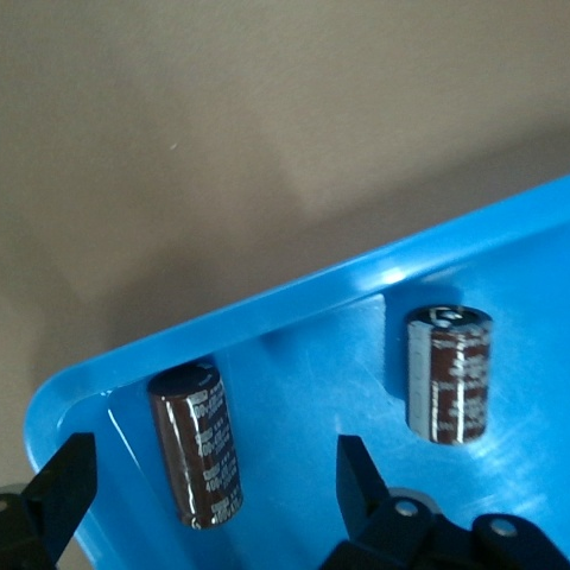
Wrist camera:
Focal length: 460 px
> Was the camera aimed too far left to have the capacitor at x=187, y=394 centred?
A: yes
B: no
B
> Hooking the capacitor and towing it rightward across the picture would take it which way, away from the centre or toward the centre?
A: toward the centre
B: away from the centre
A
